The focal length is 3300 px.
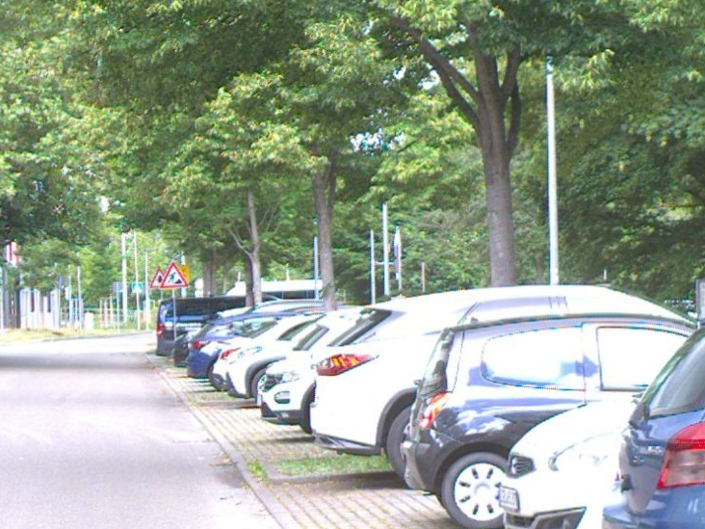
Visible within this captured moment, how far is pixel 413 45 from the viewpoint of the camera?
3447 centimetres

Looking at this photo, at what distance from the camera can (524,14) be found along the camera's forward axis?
28.6 meters

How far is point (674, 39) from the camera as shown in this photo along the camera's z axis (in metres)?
30.4

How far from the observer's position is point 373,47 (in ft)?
94.4
